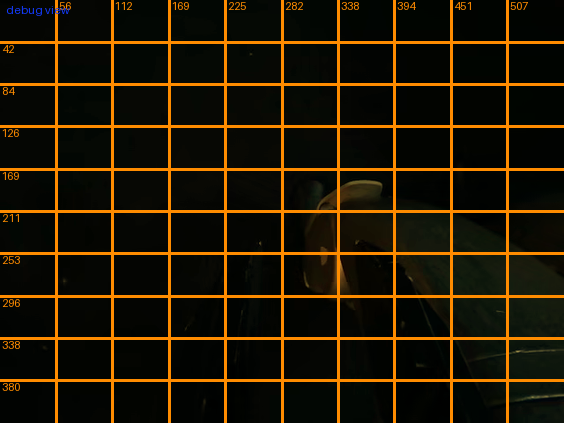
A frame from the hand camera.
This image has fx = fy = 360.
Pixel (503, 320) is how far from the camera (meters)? Around 0.120m.
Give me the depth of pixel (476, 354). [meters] Around 0.113m.
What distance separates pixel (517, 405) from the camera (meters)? Around 0.100m.
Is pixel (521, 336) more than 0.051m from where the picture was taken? Yes.
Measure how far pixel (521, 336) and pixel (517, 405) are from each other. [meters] Around 0.023m.
